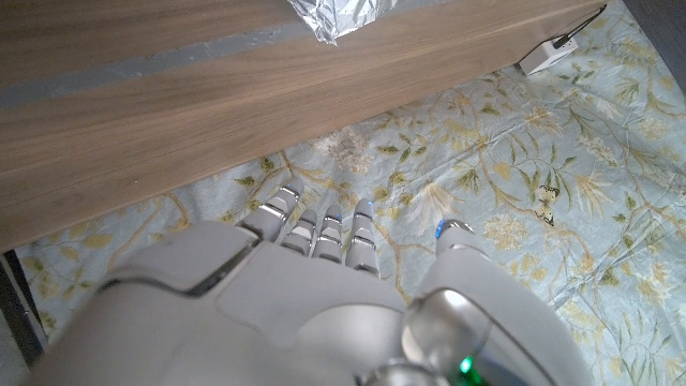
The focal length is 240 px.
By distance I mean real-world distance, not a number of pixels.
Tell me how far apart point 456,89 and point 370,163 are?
0.329 meters

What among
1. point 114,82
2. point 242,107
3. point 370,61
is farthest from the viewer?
point 370,61

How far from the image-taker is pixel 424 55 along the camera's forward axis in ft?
1.374

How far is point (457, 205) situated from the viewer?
493 mm

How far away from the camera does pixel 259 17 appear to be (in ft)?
0.713

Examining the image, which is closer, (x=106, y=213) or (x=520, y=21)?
(x=106, y=213)

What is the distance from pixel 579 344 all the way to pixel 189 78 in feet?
2.541

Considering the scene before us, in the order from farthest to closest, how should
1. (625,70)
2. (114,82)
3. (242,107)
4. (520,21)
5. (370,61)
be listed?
(625,70) > (520,21) > (370,61) > (242,107) > (114,82)

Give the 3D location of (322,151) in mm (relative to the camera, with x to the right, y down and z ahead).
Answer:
(-54, -97, 501)

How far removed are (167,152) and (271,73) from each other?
17.8 cm

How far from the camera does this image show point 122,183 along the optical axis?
0.340 metres

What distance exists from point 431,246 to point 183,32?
1.500 ft

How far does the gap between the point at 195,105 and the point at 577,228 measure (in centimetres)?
72.5

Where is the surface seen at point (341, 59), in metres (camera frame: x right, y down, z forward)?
(-0.008, -0.177, 0.323)

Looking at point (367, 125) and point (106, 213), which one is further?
point (367, 125)

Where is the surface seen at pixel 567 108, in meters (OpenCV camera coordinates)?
(0.603, -0.235, 0.654)

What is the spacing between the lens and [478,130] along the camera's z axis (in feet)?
1.849

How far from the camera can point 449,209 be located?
19.26 inches

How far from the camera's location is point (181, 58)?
0.217m

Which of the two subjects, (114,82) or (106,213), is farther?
(106,213)

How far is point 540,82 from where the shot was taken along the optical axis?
27.60 inches

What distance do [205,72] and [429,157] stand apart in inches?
16.88

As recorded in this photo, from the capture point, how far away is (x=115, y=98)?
0.220m
